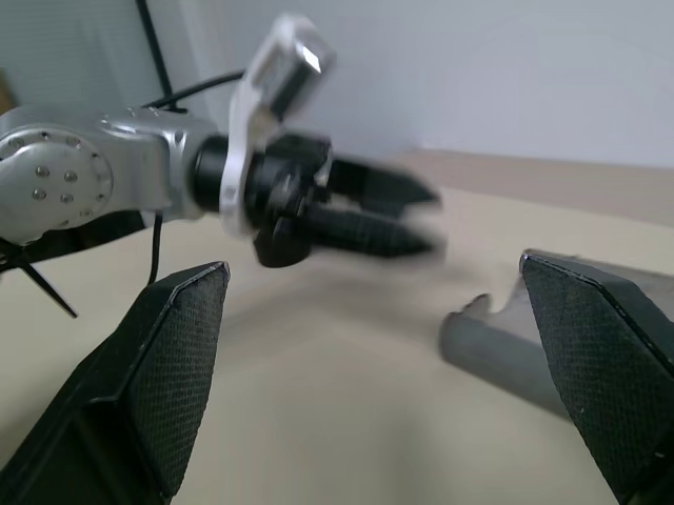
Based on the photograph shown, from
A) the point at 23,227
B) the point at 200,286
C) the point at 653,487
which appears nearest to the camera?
the point at 653,487

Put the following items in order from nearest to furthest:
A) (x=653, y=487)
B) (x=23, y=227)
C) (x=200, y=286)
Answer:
(x=653, y=487), (x=200, y=286), (x=23, y=227)

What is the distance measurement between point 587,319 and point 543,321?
1.7 cm

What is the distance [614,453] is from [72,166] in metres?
0.246

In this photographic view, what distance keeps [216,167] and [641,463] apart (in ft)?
0.757

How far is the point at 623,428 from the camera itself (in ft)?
0.215

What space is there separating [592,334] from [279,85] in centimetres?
19.4

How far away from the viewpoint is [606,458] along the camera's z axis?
0.228ft

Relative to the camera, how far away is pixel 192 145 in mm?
244

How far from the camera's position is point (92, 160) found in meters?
0.218

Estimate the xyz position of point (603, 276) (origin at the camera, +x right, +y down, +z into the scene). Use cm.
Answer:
(5.1, 0.5, 7.7)

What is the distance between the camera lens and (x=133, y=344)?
0.205ft

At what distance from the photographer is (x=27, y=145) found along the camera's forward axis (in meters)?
0.202

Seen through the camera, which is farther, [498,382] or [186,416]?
[498,382]

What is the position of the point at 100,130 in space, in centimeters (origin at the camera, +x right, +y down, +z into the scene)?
(-12.5, -6.5, 22.2)

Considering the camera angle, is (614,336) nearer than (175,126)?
Yes

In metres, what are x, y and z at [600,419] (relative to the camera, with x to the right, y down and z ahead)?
(0.046, 0.029, 0.071)

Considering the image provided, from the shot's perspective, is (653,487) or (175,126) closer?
(653,487)

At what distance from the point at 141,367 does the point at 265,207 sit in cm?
17.7

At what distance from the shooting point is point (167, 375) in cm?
6.7

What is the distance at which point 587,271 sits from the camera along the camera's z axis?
8.1 cm

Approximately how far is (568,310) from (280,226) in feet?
0.543

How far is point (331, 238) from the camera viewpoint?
0.219m
